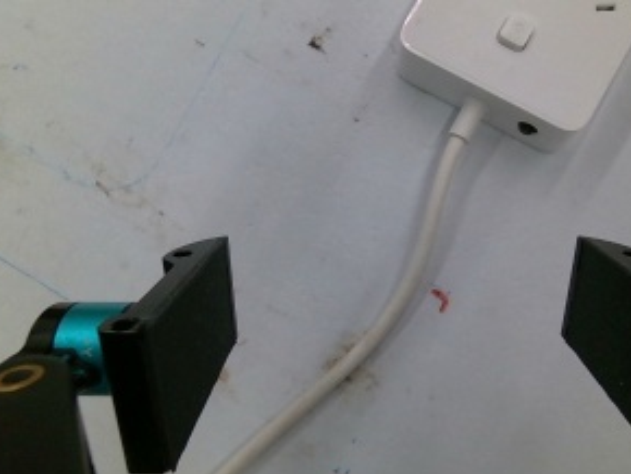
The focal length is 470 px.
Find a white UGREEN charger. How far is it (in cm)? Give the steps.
Location: (527, 55)
Endpoints: (401, 75), (614, 75)
Apparent span = 614 − 401 = 213 px
Physical span ≈ 8.9 cm
Depth = focal length × physical span / apparent span = 470 × 8.9 / 213 = 19.6 cm
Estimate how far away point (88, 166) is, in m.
0.237
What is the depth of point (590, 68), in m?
0.191
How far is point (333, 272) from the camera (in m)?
0.224
